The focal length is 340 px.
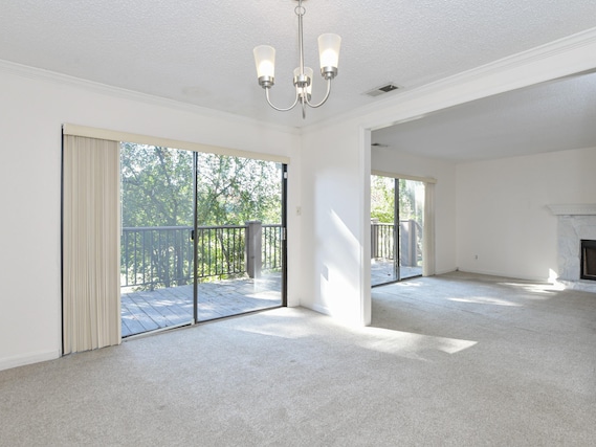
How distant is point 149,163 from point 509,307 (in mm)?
4668

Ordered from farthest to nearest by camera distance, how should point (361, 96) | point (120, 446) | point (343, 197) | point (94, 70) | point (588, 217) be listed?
point (588, 217) → point (343, 197) → point (361, 96) → point (94, 70) → point (120, 446)

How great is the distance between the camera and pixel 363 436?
1847 millimetres

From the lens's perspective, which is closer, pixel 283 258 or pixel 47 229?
pixel 47 229

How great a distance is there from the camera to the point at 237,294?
172 inches

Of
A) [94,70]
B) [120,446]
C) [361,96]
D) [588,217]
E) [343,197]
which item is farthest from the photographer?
[588,217]

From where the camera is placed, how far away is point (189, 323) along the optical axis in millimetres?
3777

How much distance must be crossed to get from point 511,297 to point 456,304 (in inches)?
39.8

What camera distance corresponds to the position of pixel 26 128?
285cm

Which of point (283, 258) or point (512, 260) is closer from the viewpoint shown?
point (283, 258)

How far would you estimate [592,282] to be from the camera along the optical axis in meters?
5.45

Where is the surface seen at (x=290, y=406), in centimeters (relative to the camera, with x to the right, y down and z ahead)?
(-4, 116, 215)

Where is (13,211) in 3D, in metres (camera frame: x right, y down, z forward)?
(-2.26, -0.09, 2.81)

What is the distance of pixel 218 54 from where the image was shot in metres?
2.51

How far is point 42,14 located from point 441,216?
6.74m

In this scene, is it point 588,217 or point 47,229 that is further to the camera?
point 588,217

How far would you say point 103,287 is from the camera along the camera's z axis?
3203 millimetres

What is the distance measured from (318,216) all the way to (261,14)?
8.51 feet

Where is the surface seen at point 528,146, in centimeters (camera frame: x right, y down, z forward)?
(382, -128, 546)

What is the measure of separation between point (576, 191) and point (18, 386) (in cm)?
772

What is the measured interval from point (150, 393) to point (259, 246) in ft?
7.47

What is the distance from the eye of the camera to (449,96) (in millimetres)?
2903

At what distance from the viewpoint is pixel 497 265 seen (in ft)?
21.9
